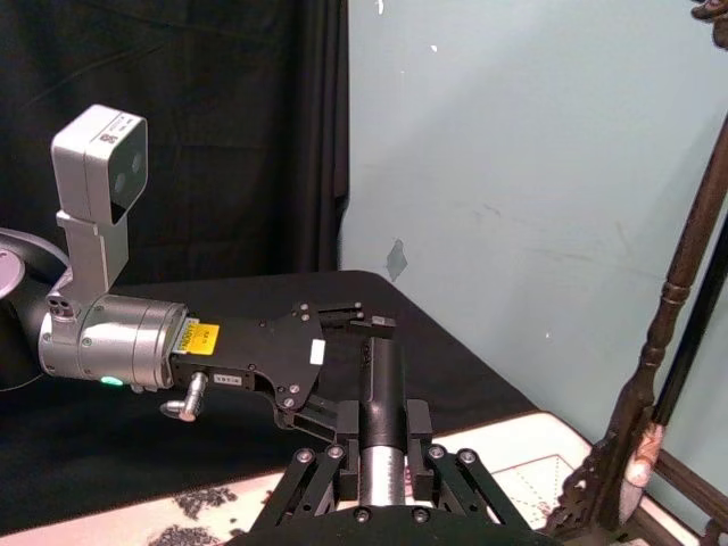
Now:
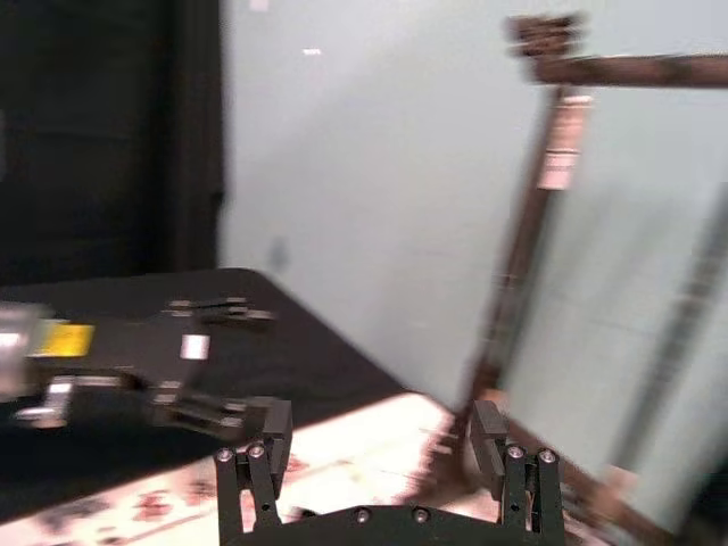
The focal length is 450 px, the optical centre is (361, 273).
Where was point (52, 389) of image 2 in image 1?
[189, 385]
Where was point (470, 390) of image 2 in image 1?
[621, 420]
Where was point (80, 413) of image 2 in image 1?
[212, 405]
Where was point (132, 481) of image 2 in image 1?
[255, 477]
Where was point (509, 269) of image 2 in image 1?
[675, 279]
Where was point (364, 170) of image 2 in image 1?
[489, 168]
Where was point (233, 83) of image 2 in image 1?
[354, 89]
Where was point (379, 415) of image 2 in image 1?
[503, 434]
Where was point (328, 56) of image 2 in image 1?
[450, 51]
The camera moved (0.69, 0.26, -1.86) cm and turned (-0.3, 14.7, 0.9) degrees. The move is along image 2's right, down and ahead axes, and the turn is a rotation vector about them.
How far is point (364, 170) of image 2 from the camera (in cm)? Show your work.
In image 1: (489, 168)
Lens distortion: small
Corrected for the turn = (489, 168) rotated by (0.3, -14.7, -0.9) degrees = (369, 168)
Disparity in x = 369 − 364 = 5 px, too small to triangulate
Estimated depth ≈ 58.7 cm
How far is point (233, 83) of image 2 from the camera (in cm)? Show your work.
In image 1: (354, 89)
Lens distortion: small
Corrected for the turn = (354, 89) rotated by (0.3, -14.7, -0.9) degrees = (232, 80)
Disparity in y = 80 − 83 = -3 px, too small to triangulate
Estimated depth ≈ 90.4 cm
